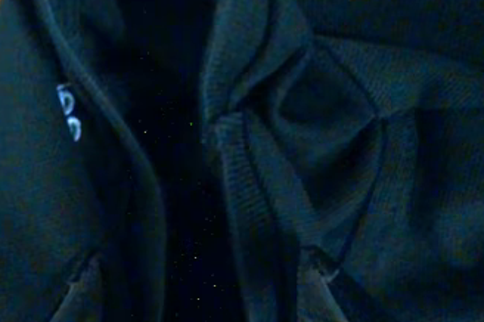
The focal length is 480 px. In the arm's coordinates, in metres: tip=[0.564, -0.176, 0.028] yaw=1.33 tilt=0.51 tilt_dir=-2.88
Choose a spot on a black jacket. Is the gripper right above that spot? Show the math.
Black jacket: pixel (317, 167)
Going straight down, the gripper lands at: (218, 245)
Error right in the picture: about 0.022 m
Error up in the picture: about 0.019 m
Picture right, in the arm's axes = (cos(yaw), sin(yaw)) = (cos(1.33), sin(1.33)) = (0.238, 0.971)
Picture up, in the arm's axes = (-sin(yaw), cos(yaw)) = (-0.971, 0.238)
Move = error right * picture right + error up * picture up = 0.022 * (0.238, 0.971) + 0.019 * (-0.971, 0.238) = (-0.013, 0.026) m
Target = tip + move = (0.564, -0.176) + (-0.013, 0.026) = (0.551, -0.150) m
Length of the move = sqrt((-0.013)^2 + 0.026^2) = 0.029 m
Lined up (within 0.02 m)? 0.029 >= 0.02, so no
